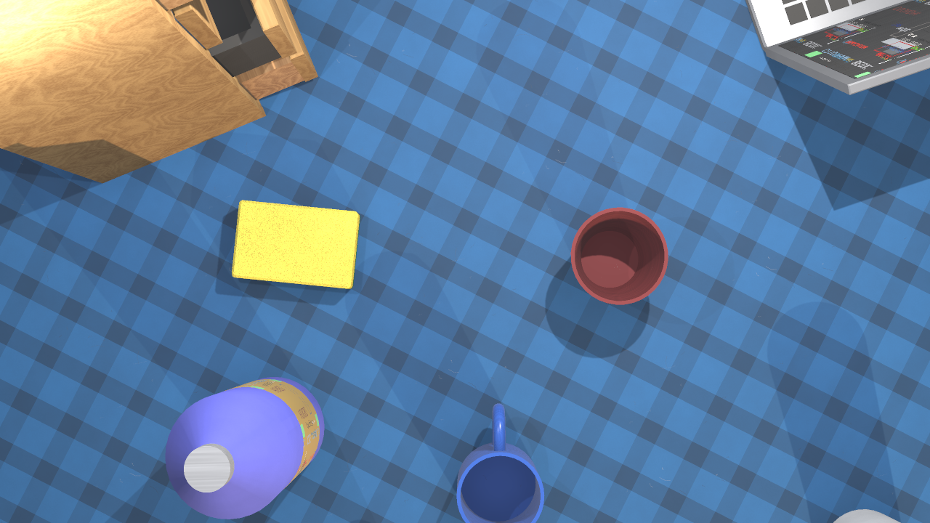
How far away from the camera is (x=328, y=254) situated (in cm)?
117.5

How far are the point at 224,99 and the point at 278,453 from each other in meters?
0.293

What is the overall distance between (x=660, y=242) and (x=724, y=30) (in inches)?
8.44

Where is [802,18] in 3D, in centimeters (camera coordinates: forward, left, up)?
(119.9, -29.3, 21.1)

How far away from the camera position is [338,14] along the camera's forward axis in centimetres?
121.2

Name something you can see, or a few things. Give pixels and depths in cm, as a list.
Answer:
- bottle (243,446): 92.5 cm
- cup (619,256): 120.1 cm

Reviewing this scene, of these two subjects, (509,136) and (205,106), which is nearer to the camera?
(205,106)

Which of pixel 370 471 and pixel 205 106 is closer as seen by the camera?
pixel 205 106

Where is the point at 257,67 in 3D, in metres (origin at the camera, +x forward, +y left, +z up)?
(1.112, 0.167, 0.156)

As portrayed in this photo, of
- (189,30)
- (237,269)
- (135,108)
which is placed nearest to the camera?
(189,30)

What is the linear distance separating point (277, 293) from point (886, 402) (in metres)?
0.538

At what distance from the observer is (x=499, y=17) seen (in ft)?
3.977

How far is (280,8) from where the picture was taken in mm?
1093

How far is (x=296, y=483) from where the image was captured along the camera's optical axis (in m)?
1.198

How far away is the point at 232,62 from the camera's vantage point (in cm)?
103.5

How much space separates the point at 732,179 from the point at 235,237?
433 mm

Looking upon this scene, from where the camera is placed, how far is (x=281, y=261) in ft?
3.853

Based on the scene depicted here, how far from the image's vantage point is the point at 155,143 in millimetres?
1132
